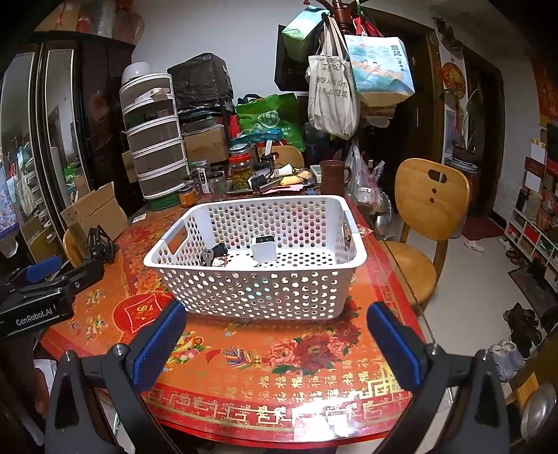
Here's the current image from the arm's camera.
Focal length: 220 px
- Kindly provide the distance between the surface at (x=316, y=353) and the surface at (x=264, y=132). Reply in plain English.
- Straight-line distance, the surface at (x=316, y=353) to the surface at (x=264, y=132): 120.7 cm.
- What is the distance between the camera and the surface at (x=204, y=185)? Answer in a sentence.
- The camera's distance to the surface at (x=204, y=185) comes out to 85.1 cm.
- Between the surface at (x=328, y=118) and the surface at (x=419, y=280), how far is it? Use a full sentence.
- In the real scene, the surface at (x=419, y=280) and the surface at (x=328, y=118) are separated by 83.0 cm, point to point.
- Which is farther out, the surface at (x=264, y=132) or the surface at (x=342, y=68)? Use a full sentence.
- Of the surface at (x=264, y=132) and the surface at (x=342, y=68), the one farther from the camera is the surface at (x=264, y=132).
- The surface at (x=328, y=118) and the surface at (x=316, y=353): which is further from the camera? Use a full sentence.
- Of the surface at (x=328, y=118) and the surface at (x=316, y=353), the camera is farther from the surface at (x=328, y=118).
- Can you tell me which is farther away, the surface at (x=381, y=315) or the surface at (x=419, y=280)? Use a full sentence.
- Out of the surface at (x=381, y=315) and the surface at (x=419, y=280), the one further from the camera is the surface at (x=419, y=280).
